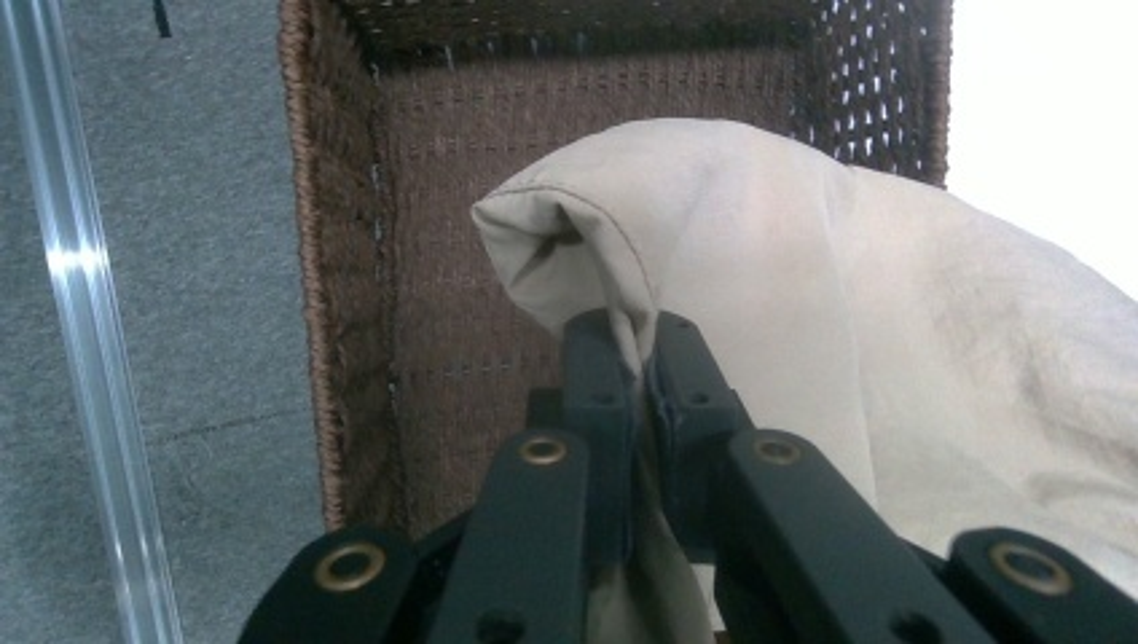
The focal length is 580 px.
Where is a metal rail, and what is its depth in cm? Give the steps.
Pixel: (81, 334)
Opposite edges: (64, 327), (119, 316)
Size in the image = √((119 − 64)² + (327 − 316)²) = 56 px
Real size ≈ 8.9 cm
Depth = focal length × real size ÷ size in the image = 580 × 8.9 ÷ 56 = 92.2 cm
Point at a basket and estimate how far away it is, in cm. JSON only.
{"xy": [334, 269], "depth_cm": 23.5}
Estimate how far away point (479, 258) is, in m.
0.333
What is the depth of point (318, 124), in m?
0.227
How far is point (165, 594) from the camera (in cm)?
99.7
